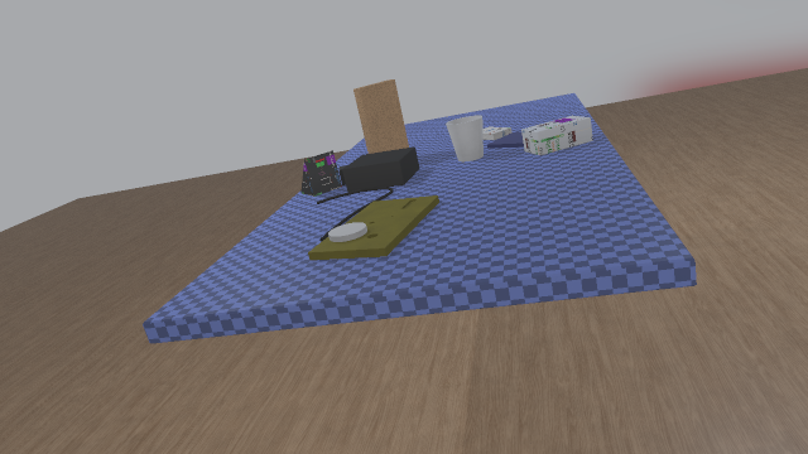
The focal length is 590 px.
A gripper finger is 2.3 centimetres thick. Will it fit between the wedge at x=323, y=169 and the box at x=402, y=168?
yep
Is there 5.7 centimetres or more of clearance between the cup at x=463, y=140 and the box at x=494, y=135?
yep
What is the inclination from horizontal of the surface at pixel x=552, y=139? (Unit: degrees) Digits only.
90
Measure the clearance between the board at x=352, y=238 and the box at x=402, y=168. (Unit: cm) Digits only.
12.5
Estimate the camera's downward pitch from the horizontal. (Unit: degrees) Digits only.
18
